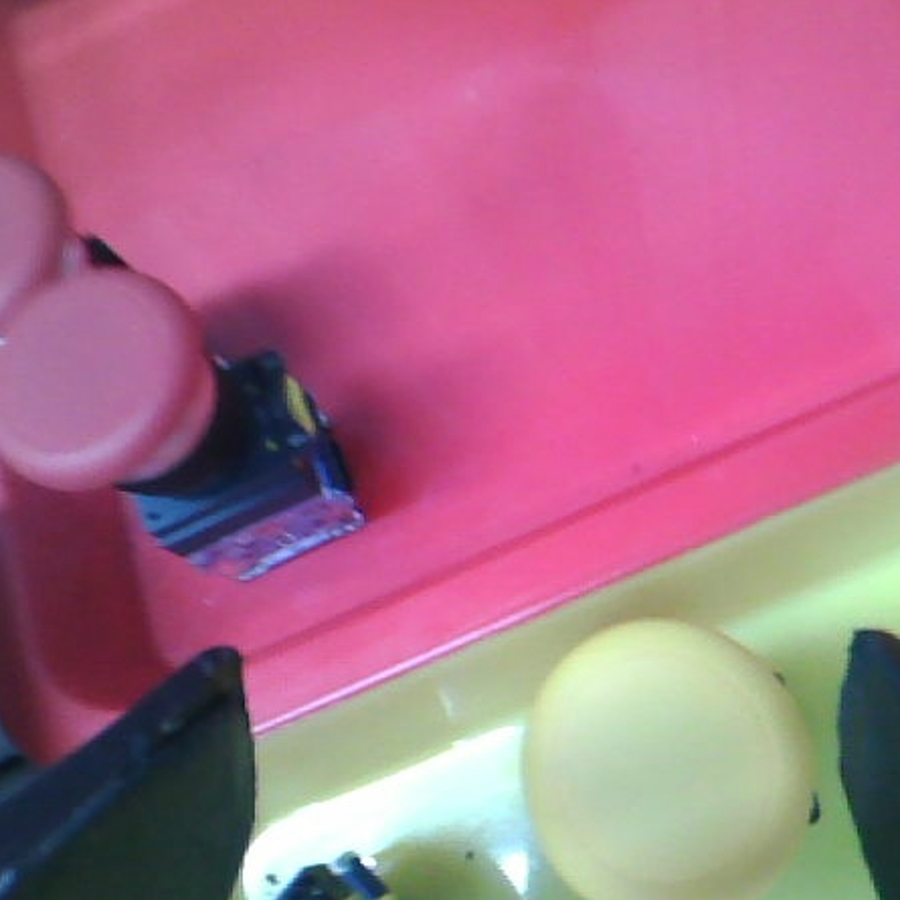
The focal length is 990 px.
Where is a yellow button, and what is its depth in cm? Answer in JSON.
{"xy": [670, 749], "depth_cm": 13.1}
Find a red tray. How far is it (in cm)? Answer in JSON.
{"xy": [623, 265], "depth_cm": 24.0}
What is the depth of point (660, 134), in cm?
25.0
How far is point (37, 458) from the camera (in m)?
0.16
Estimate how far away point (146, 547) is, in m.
0.24
